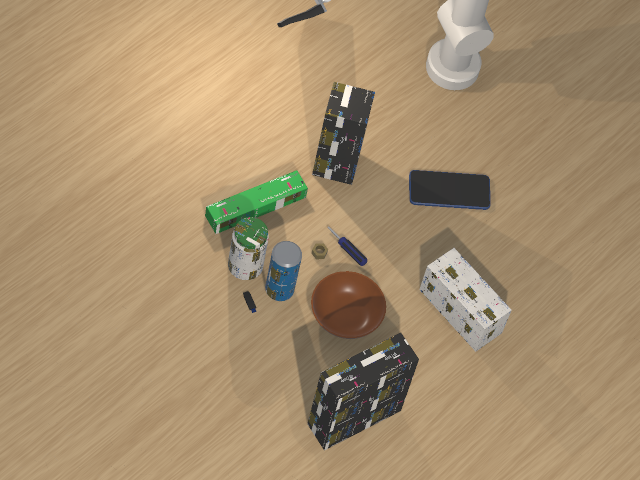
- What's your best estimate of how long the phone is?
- 0.5 ft
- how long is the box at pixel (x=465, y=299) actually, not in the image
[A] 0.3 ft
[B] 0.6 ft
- B
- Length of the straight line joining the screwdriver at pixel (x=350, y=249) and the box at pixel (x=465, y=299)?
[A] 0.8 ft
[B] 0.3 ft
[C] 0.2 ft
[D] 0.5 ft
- A
